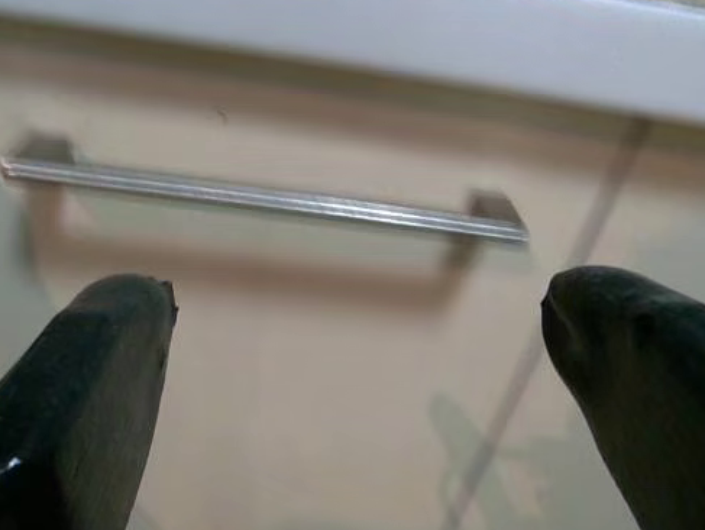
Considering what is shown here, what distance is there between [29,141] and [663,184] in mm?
271

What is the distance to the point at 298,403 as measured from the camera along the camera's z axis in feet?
1.100

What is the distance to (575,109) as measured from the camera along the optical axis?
0.776 ft

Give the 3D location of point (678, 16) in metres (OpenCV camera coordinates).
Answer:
(0.116, -0.089, 0.212)

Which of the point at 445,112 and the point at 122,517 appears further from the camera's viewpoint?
the point at 445,112

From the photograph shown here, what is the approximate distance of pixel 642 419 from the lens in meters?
0.080

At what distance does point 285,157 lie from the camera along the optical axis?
0.790 feet

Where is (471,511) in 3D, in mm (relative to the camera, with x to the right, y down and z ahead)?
(80, 167, 405)

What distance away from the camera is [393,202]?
25.6 cm

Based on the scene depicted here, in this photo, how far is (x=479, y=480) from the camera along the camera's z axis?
0.383 m

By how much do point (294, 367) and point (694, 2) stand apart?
0.240m

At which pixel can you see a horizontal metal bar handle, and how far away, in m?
(262,197), 0.238 m

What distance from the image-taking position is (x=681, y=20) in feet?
0.697

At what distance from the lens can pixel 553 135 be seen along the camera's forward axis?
242 mm

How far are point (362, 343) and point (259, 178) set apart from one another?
0.110 m

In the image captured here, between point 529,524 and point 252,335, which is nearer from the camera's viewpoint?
point 252,335

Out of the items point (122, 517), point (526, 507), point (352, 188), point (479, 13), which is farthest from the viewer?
point (526, 507)

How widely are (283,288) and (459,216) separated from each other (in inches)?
3.63
